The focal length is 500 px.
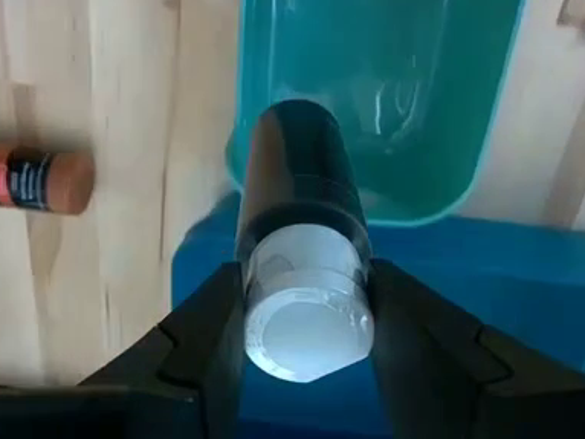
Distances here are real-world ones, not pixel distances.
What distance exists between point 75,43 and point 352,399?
0.27 m

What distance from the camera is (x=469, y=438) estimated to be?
0.207 feet

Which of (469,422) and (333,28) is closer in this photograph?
(469,422)

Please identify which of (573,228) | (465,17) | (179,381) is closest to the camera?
(179,381)

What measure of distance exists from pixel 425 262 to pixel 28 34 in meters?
0.22

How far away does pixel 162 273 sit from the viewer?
300 millimetres

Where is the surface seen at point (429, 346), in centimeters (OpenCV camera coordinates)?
(1.9, 1.8, 7.2)

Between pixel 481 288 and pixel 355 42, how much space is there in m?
0.16

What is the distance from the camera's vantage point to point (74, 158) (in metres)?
0.25

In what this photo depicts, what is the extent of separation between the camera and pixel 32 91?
0.25 meters

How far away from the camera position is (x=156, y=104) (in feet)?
0.83

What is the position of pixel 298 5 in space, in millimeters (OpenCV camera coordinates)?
(3, -100, 229)

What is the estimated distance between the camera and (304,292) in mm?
94

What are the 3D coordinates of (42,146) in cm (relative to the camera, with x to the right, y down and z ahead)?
(-13.9, -4.0, 26.7)

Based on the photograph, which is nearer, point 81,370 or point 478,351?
point 478,351

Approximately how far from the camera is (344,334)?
9.7cm

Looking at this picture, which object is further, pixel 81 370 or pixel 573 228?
pixel 81 370

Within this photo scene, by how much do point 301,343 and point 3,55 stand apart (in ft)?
0.78

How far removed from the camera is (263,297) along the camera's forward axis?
0.10 metres

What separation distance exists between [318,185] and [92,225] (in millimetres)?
207

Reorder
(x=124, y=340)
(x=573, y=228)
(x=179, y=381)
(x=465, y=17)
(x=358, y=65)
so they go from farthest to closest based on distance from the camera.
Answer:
1. (x=124, y=340)
2. (x=573, y=228)
3. (x=358, y=65)
4. (x=465, y=17)
5. (x=179, y=381)

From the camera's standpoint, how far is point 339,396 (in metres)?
0.33

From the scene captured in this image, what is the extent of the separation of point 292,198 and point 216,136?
0.15 meters
